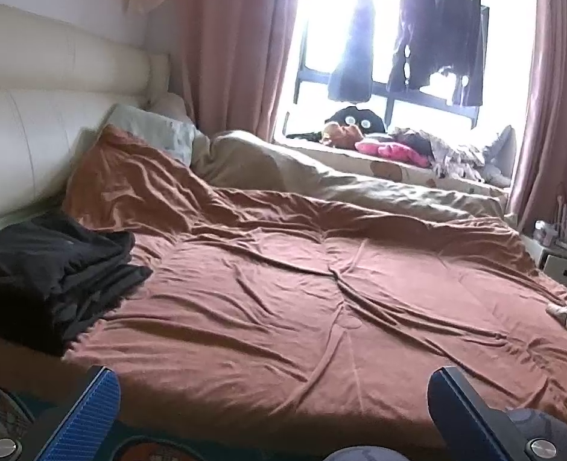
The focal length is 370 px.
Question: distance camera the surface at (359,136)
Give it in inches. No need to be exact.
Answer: about 94in

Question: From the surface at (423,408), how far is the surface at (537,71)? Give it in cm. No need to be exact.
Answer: about 231cm

